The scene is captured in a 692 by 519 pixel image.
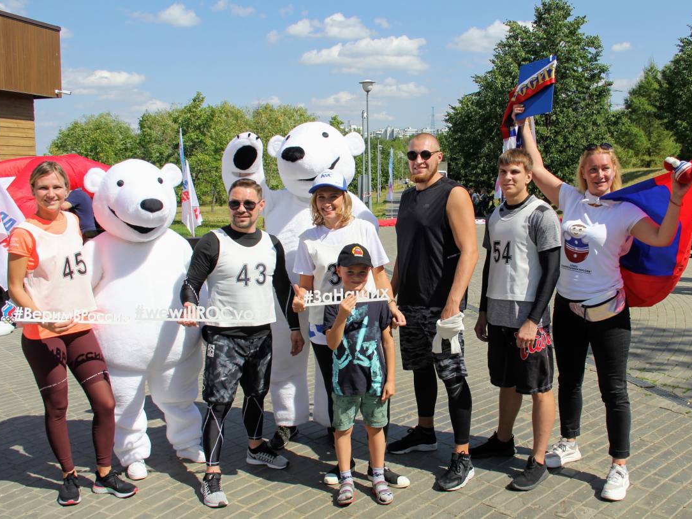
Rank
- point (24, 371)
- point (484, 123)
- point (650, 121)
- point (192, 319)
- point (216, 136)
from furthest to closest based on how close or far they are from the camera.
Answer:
point (650, 121)
point (484, 123)
point (216, 136)
point (24, 371)
point (192, 319)

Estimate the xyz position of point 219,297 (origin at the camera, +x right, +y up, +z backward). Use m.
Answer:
(-0.76, -0.23, -3.56)

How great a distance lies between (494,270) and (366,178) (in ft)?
53.0

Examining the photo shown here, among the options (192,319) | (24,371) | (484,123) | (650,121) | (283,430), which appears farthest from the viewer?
(650,121)

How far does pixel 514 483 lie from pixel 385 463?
2.72 ft

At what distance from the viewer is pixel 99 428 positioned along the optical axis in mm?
3547

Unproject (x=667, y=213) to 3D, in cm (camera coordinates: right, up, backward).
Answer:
(171, 24, -316)

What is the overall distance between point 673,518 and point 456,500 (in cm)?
115

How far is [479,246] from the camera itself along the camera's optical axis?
16.9 meters

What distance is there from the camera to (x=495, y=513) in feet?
10.8

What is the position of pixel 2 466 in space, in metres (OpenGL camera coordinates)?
(-2.34, -1.41, -4.04)

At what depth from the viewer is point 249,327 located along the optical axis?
360 centimetres

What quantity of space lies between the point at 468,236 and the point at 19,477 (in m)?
3.28

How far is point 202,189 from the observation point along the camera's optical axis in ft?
91.6

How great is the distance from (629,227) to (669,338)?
4.66m

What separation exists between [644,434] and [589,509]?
135cm

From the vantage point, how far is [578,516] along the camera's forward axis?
324 centimetres

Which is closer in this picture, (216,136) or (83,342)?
(83,342)

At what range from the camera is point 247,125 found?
4054cm

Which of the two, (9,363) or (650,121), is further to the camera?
(650,121)

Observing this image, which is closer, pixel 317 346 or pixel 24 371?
pixel 317 346

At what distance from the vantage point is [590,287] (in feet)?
11.3

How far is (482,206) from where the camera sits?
3054 centimetres
